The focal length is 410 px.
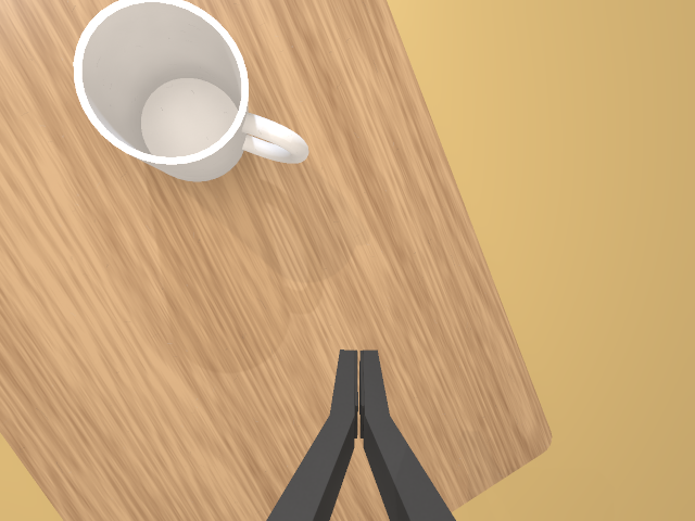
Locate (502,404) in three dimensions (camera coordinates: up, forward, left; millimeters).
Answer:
(-125, 359, -134)

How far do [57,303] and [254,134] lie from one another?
0.593 feet

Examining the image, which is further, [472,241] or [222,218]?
[472,241]

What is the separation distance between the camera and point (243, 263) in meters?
0.294

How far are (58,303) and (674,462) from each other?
1.858 feet

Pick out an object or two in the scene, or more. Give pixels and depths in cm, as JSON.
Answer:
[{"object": "mug", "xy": [174, 90], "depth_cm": 26.7}]

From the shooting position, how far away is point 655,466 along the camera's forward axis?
1.351 ft

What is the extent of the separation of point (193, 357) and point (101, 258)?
0.295 ft

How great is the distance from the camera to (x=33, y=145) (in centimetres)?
25.5

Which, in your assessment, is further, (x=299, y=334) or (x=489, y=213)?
(x=489, y=213)

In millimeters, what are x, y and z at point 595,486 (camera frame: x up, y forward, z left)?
(-216, 396, -237)

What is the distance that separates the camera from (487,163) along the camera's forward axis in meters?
0.331

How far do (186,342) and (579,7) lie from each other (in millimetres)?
401

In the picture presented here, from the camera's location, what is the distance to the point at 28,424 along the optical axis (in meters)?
0.272

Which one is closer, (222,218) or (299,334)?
(222,218)

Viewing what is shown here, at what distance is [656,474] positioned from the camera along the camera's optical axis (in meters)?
0.414

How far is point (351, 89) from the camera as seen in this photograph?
298 millimetres

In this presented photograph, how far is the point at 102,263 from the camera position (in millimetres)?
272
